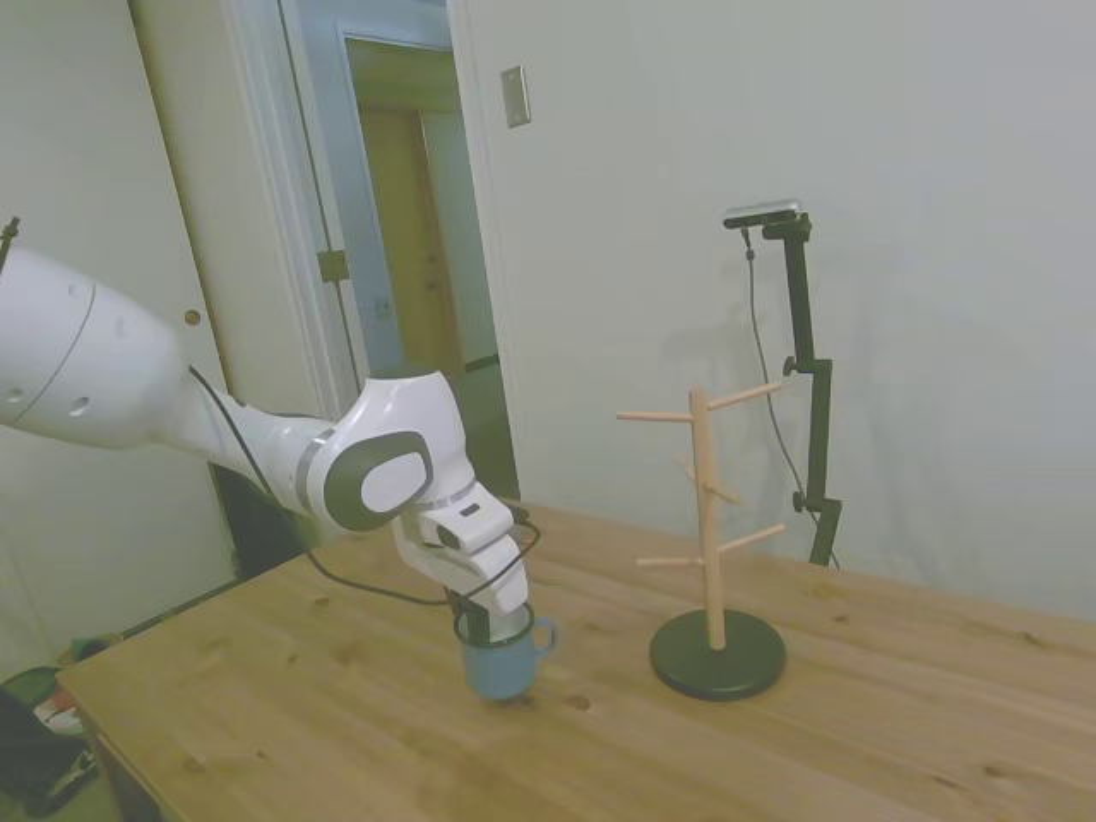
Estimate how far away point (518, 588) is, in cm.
68.1
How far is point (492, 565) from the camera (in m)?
0.661
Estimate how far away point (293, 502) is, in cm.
63.1
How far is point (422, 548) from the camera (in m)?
0.760
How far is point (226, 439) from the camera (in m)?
0.613
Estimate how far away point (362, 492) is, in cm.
58.7
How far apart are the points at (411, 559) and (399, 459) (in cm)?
22.6
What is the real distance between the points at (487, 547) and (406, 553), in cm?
16.9
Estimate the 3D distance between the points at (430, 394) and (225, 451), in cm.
19.2
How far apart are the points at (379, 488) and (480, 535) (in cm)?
11.4
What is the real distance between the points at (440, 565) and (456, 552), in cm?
7.3
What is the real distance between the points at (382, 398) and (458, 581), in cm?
22.4
